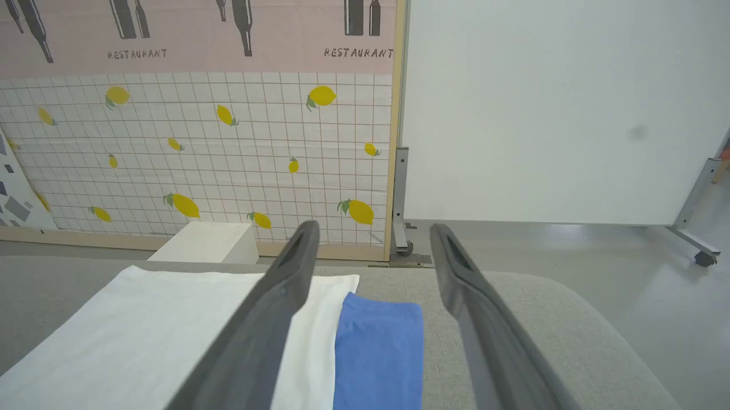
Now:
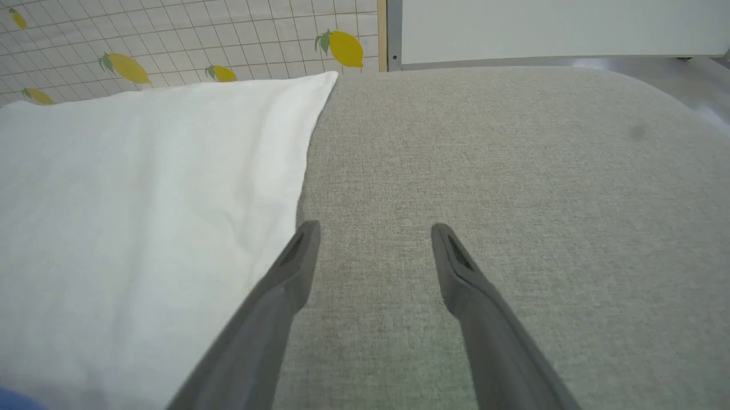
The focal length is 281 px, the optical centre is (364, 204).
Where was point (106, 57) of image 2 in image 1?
[170, 195]
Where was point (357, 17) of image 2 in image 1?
[371, 193]
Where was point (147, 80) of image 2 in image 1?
[197, 215]
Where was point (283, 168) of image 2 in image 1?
[327, 368]
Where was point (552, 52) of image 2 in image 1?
[527, 220]
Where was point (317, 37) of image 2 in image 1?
[340, 202]
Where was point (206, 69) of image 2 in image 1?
[248, 214]
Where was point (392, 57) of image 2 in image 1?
[396, 215]
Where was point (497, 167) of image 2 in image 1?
[457, 379]
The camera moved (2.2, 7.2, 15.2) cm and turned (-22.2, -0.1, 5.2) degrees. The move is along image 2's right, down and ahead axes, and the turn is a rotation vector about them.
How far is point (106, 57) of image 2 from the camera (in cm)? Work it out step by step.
In image 1: (170, 195)
Lens distortion: too large to triangulate
Depth by eye ≈ 70.8 cm
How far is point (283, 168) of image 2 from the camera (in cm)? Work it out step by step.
In image 1: (327, 368)
Lens distortion: small
Corrected for the turn = (327, 368) rotated by (22.2, 0.1, -5.2) degrees = (341, 246)
Parallax in y = 246 - 168 = 78 px
Pixels from centre = 246 - 204 = 42 px
Depth = (focal length * move down - pixels from centre * move ahead) / parallax = (281 * 7.2 - 42 * 15.2) / 78 = (2023.2 - 638.4) / 78 = 1384.8 / 78 = 17.8 cm
